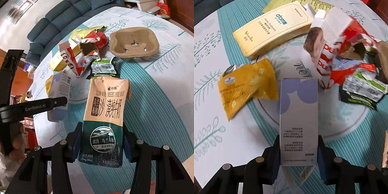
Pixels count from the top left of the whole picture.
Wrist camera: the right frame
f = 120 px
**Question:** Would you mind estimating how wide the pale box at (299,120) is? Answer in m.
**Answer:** 0.037 m.

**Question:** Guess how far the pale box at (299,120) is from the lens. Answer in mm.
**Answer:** 108 mm.

